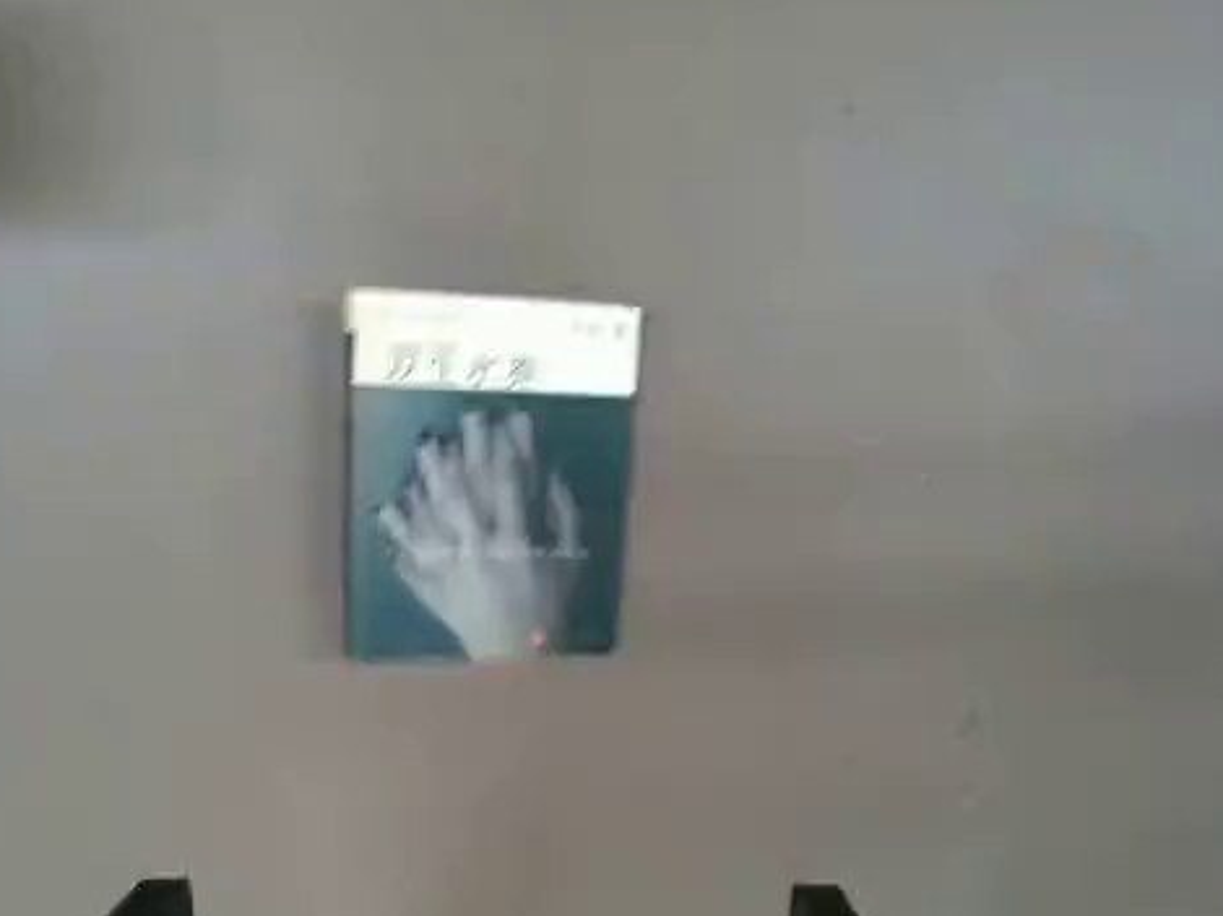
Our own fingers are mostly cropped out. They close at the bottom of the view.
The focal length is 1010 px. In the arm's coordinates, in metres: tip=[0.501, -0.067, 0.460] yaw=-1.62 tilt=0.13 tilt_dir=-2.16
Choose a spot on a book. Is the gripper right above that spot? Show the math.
Book: at (490, 480)
Going straight down, the gripper lands at: (462, 512)
Offset right in the image ≈ 0.016 m
Offset up in the image ≈ 0.018 m
Image right, in the arm's axes = (cos(yaw), sin(yaw)) = (cos(-1.62), sin(-1.62)) = (-0.049, -0.999)
Image up, in the arm's axes = (-sin(yaw), cos(yaw)) = (0.999, -0.049)
Move = offset right × image right + offset up × image up = 0.016 × (-0.049, -0.999) + 0.018 × (0.999, -0.049) = (0.017, -0.017) m
New position = tip + move = (0.501, -0.067) + (0.017, -0.017) = (0.518, -0.084) m
Length of the move = √(0.017² + (-0.017)²) = 0.024 m
Lined up (within 0.02 m)? 0.024 ≥ 0.02, so no
